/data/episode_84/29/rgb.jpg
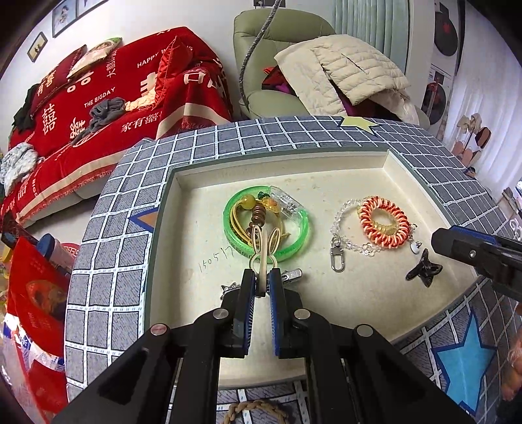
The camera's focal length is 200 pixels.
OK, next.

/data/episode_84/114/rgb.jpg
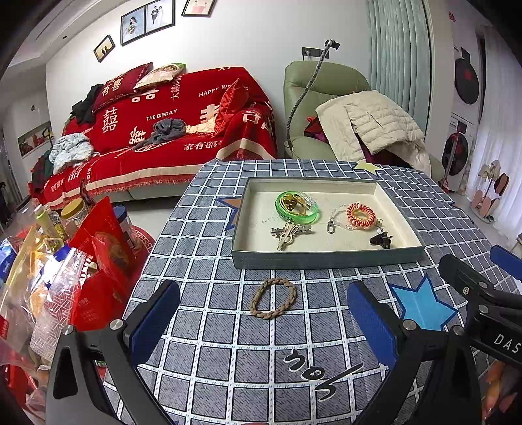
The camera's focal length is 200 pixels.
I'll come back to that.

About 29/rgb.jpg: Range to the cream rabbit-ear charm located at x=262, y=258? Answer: 137mm
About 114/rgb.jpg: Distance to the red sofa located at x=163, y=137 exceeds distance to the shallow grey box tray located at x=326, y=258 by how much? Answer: 926mm
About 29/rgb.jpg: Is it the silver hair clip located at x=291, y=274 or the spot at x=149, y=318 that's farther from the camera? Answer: the silver hair clip located at x=291, y=274
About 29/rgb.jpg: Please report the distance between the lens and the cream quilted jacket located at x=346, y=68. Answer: 464mm
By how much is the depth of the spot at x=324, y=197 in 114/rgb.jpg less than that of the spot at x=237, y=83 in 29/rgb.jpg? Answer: 851mm
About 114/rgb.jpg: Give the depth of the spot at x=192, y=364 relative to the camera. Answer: 163mm
